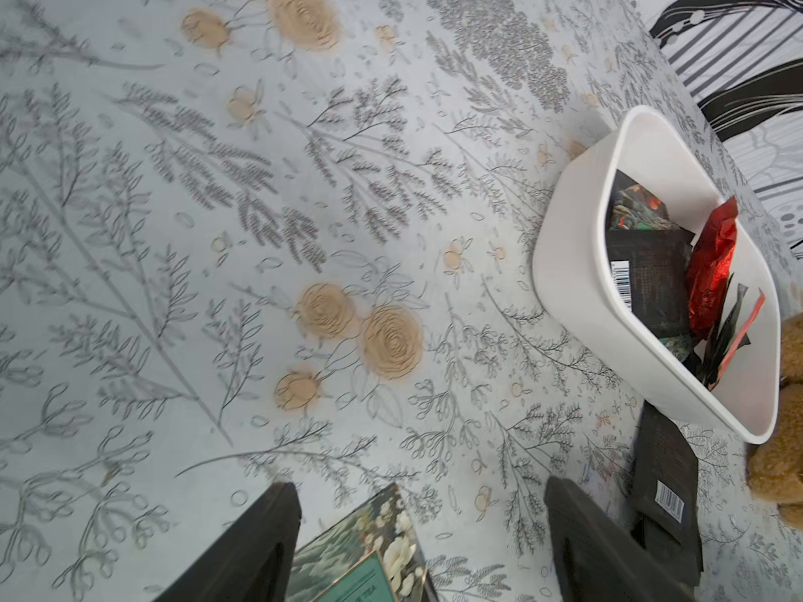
Which direction, right or left, would you tug the red tea bag at (709, 268) to get it nearer the middle of the image? -> left
To approach the white box at (646, 149), should a gripper at the image's centre head left or right in the picture? -> right
